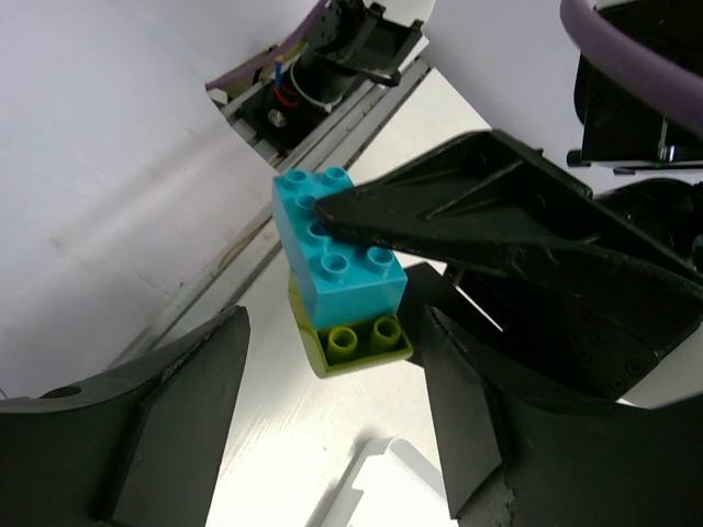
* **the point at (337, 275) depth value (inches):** 5.3
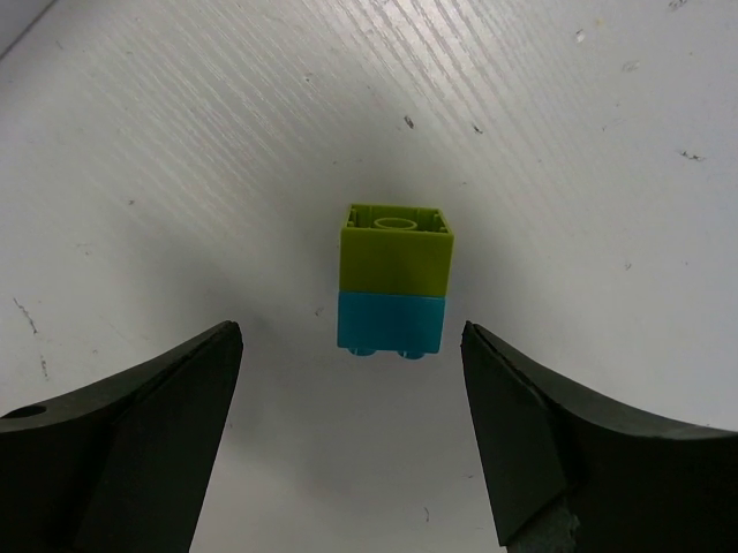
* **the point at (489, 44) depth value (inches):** 5.3
